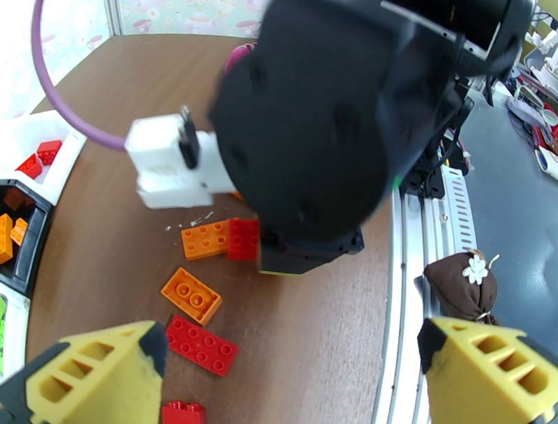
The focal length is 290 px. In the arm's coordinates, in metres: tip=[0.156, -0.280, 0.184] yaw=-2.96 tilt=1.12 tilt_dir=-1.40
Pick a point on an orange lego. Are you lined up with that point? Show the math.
Orange lego: at (185, 290)
Going straight down, the gripper lands at: (280, 372)
Offset right in the picture: about -0.090 m
Offset up in the picture: about 0.073 m
Picture right, in the arm's axes = (cos(yaw), sin(yaw)) = (cos(-2.96), sin(-2.96)) = (-0.984, -0.181)
Picture up, in the arm's axes = (-sin(yaw), cos(yaw)) = (0.181, -0.984)
Move = offset right * picture right + offset up * picture up = -0.090 * (-0.984, -0.181) + 0.073 * (0.181, -0.984) = (0.102, -0.056) m
Goal = tip + move = (0.156, -0.280) + (0.102, -0.056) = (0.258, -0.336) m
Distance to move = sqrt(0.102^2 + (-0.056)^2) = 0.116 m
Lined up (within 0.02 m)? 0.116 >= 0.02, so no
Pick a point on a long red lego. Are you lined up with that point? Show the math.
Long red lego: at (192, 342)
Going straight down, the gripper lands at: (280, 372)
Offset right in the picture: about -0.077 m
Offset up in the picture: about 0.022 m
Picture right, in the arm's axes = (cos(yaw), sin(yaw)) = (cos(-2.96), sin(-2.96)) = (-0.984, -0.181)
Picture up, in the arm's axes = (-sin(yaw), cos(yaw)) = (0.181, -0.984)
Move = offset right * picture right + offset up * picture up = -0.077 * (-0.984, -0.181) + 0.022 * (0.181, -0.984) = (0.080, -0.008) m
Goal = tip + move = (0.156, -0.280) + (0.080, -0.008) = (0.236, -0.288) m
Distance to move = sqrt(0.080^2 + (-0.008)^2) = 0.080 m
Lined up (within 0.02 m)? 0.080 >= 0.02, so no
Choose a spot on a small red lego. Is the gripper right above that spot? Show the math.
Small red lego: at (47, 150)
Going straight down, the gripper lands at: (280, 372)
Offset right in the picture: about -0.337 m
Offset up in the picture: about 0.228 m
Picture right, in the arm's axes = (cos(yaw), sin(yaw)) = (cos(-2.96), sin(-2.96)) = (-0.984, -0.181)
Picture up, in the arm's axes = (-sin(yaw), cos(yaw)) = (0.181, -0.984)
Move = offset right * picture right + offset up * picture up = -0.337 * (-0.984, -0.181) + 0.228 * (0.181, -0.984) = (0.373, -0.163) m
Goal = tip + move = (0.156, -0.280) + (0.373, -0.163) = (0.529, -0.443) m
Distance to move = sqrt(0.373^2 + (-0.163)^2) = 0.407 m
Lined up (within 0.02 m)? 0.407 >= 0.02, so no
